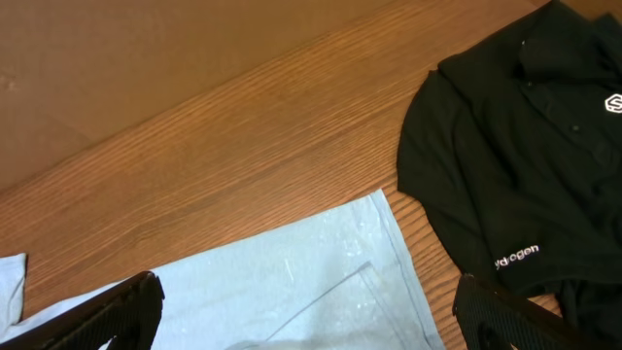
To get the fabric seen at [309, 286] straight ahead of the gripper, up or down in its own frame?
It's down.
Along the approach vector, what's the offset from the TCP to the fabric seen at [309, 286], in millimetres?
184 millimetres from the fingertips.
